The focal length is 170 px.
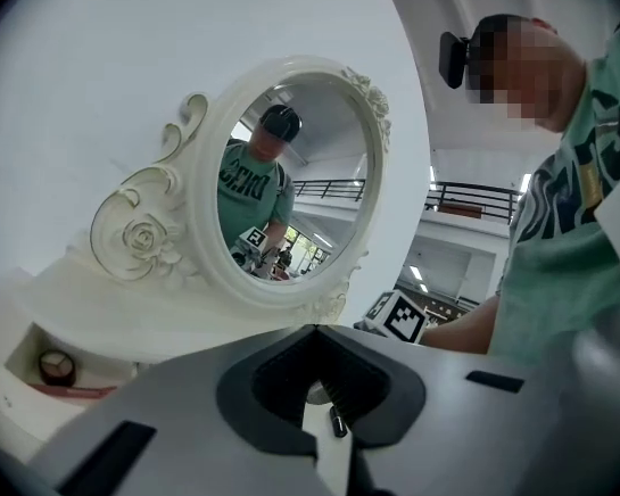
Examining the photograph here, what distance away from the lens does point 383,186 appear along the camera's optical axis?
53.6 cm

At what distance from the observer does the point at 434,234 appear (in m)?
2.454

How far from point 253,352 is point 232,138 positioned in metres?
0.294

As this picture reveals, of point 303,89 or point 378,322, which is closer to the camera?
point 378,322

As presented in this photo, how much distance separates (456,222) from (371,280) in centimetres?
260.8

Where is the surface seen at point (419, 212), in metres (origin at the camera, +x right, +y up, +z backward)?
(0.719, 0.234, -0.993)

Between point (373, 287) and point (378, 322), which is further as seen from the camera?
point (373, 287)

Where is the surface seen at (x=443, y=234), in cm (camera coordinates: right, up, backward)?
(215.8, 19.7, -233.7)

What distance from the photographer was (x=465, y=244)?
6.690ft

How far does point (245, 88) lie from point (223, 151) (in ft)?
0.383

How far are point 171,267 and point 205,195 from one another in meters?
0.129

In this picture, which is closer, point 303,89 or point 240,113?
point 240,113

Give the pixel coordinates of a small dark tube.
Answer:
(335, 423)

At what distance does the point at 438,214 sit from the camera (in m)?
2.460

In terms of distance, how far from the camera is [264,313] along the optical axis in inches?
14.96

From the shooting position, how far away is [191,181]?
216 millimetres

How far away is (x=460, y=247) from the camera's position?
2185 mm

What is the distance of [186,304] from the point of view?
26.7cm
